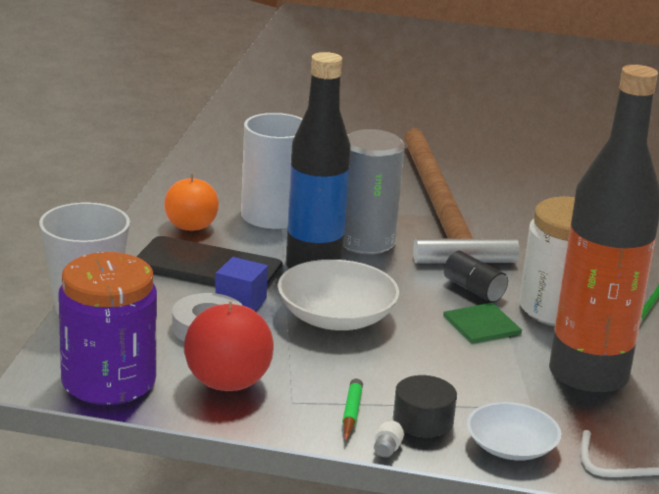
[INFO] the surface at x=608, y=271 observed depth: 1.27 m.
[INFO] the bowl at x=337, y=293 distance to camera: 1.45 m.
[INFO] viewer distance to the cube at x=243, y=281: 1.39 m.
